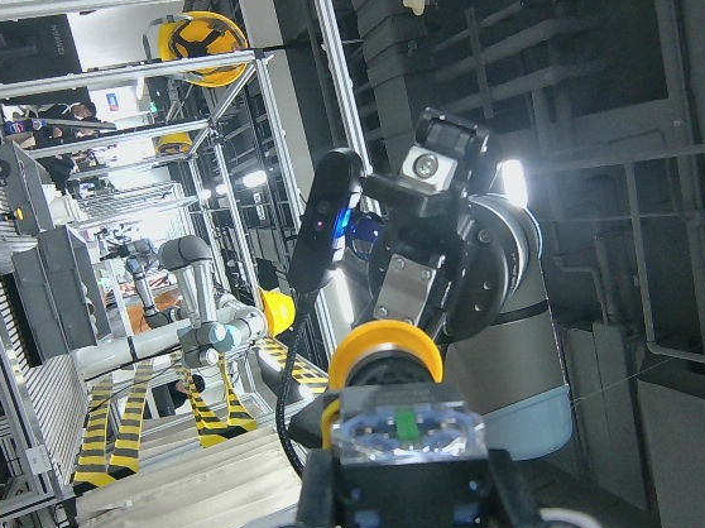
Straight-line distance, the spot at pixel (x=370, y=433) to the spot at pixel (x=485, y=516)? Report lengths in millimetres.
about 34mm
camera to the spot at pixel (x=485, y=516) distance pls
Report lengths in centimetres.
about 13.9cm
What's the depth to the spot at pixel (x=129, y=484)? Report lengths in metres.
about 1.817m
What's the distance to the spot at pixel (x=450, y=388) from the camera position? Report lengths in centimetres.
about 16.1cm
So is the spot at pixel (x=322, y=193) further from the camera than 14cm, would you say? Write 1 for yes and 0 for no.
1
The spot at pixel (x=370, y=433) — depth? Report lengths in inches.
about 5.8in
